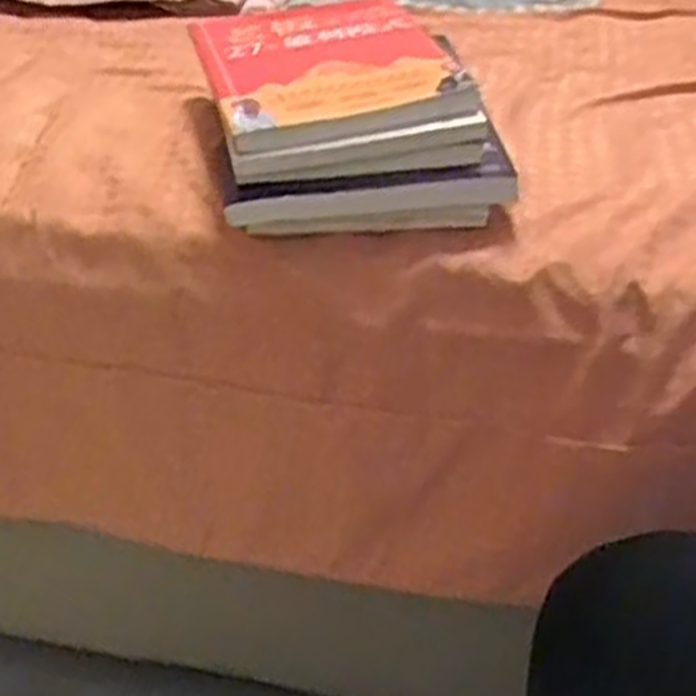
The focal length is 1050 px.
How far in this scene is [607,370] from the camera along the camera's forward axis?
60.3cm

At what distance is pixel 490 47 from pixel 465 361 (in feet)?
1.27

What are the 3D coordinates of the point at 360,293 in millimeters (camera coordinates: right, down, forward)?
(7, -32, 617)

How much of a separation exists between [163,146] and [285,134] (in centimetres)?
14.0

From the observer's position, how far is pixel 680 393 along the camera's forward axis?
1.958 ft

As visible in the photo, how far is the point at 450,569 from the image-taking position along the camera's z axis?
68.4 centimetres

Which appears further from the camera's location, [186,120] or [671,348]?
[186,120]

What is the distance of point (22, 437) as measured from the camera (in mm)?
716

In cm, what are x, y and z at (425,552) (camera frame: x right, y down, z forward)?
(5.0, 13.2, 68.2)

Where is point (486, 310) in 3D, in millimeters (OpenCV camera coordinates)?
(80, -22, 608)

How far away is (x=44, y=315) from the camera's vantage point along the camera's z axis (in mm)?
679

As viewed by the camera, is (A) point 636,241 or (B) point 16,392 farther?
(B) point 16,392

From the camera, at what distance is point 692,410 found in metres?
0.60

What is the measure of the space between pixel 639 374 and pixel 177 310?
28.0cm

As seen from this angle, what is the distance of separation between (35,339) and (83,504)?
125 mm

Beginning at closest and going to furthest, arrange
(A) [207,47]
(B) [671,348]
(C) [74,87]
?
(B) [671,348] → (A) [207,47] → (C) [74,87]

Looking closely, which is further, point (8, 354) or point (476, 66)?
point (476, 66)

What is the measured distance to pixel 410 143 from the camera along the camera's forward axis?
595 mm

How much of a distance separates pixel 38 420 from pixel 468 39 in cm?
49.3

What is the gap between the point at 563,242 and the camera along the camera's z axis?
0.61 meters

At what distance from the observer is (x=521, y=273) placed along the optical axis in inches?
23.71

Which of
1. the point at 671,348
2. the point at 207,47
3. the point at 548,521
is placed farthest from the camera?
the point at 207,47

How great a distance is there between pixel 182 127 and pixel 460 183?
0.22 metres
